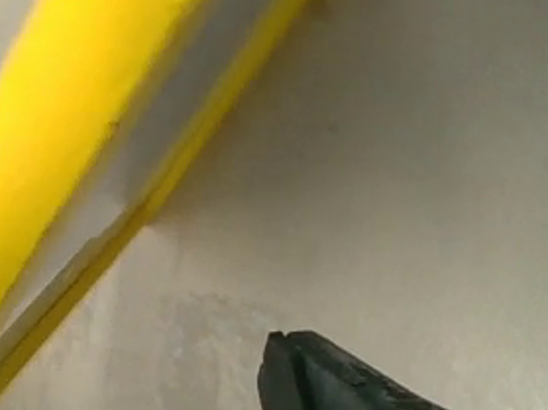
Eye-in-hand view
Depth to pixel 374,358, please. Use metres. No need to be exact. That's 0.41 metres.
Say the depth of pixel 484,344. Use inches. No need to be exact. Around 15 inches.
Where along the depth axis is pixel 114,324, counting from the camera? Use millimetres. Close to 493 millimetres.
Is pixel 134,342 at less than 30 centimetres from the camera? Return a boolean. False
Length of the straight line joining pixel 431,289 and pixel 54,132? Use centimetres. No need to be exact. Roughly 30 centimetres in a straight line.
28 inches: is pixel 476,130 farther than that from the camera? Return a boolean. False
